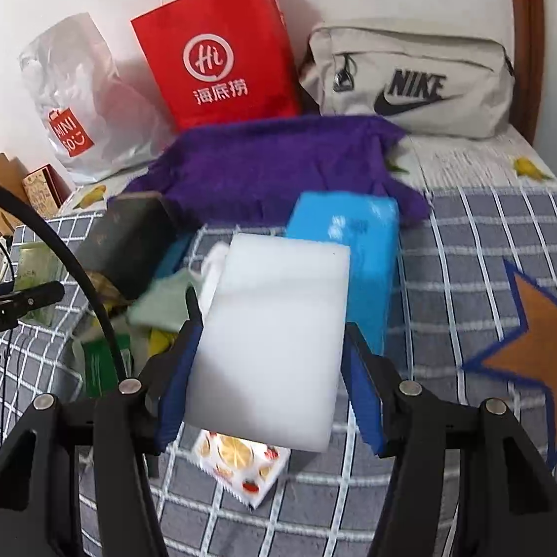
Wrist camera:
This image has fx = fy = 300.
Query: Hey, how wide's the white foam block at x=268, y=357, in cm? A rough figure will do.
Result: 5 centimeters
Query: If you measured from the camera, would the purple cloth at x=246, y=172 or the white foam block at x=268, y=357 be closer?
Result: The white foam block
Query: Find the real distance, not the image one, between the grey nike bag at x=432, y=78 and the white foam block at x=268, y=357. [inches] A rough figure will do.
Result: 17 inches
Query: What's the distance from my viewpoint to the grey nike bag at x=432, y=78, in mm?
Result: 341 millimeters
